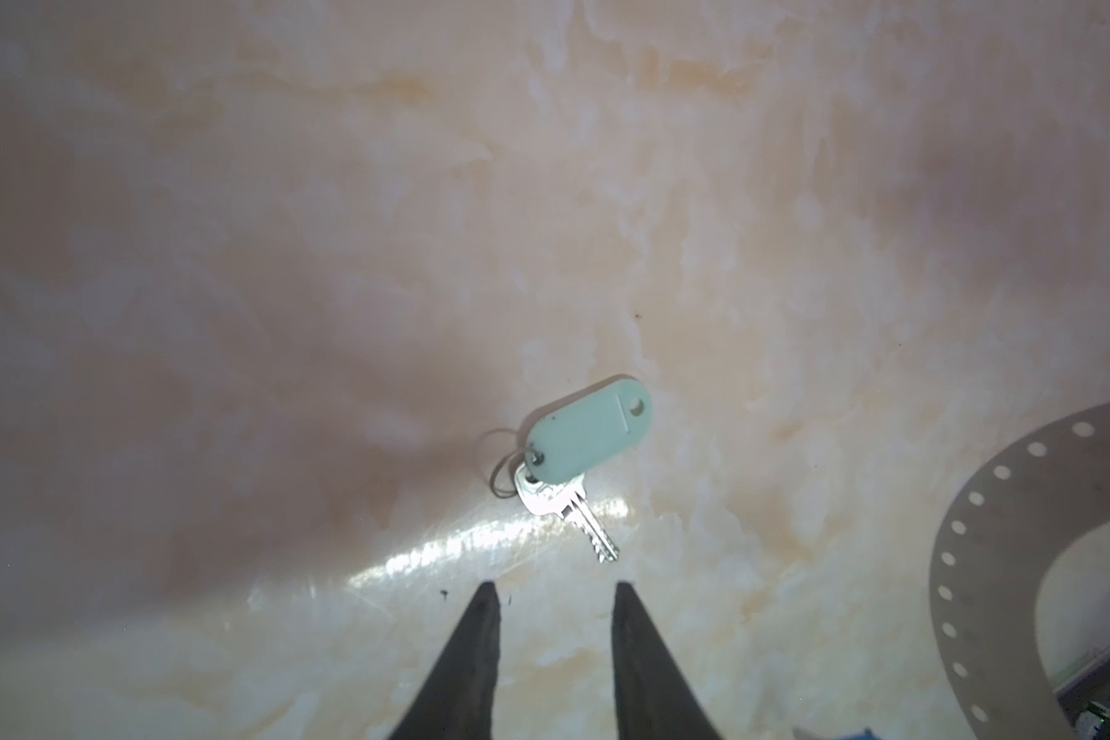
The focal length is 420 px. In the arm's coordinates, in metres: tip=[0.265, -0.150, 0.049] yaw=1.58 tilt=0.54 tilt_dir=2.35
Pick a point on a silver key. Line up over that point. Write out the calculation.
Silver key: pixel (562, 507)
Where the gripper would land: (503, 521)
Gap right in the picture ≈ 0.021 m
Gap up in the picture ≈ 0.002 m
Picture right, in the arm's axes = (cos(yaw), sin(yaw)) = (cos(1.58), sin(1.58)) = (-0.009, 1.000)
Picture up, in the arm's axes = (-sin(yaw), cos(yaw)) = (-1.000, -0.009)
Move = gap right × picture right + gap up × picture up = 0.021 × (-0.009, 1.000) + 0.002 × (-1.000, -0.009) = (-0.002, 0.021) m
Goal = tip + move = (0.265, -0.150) + (-0.002, 0.021) = (0.263, -0.129) m
Length of the move = √((-0.002)² + 0.021²) = 0.021 m
Lined up before the move (within 0.02 m)? 0.021 ≥ 0.02, so no
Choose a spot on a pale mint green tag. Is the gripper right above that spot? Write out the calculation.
Pale mint green tag: pixel (588, 433)
Where the gripper would land: (503, 521)
Gap right in the picture ≈ 0.029 m
Gap up in the picture ≈ 0.025 m
Picture right, in the arm's axes = (cos(yaw), sin(yaw)) = (cos(1.58), sin(1.58)) = (-0.009, 1.000)
Picture up, in the arm's axes = (-sin(yaw), cos(yaw)) = (-1.000, -0.009)
Move = gap right × picture right + gap up × picture up = 0.029 × (-0.009, 1.000) + 0.025 × (-1.000, -0.009) = (-0.025, 0.029) m
Goal = tip + move = (0.265, -0.150) + (-0.025, 0.029) = (0.240, -0.121) m
Length of the move = √((-0.025)² + 0.029²) = 0.038 m
Lined up (within 0.02 m)? 0.038 ≥ 0.02, so no
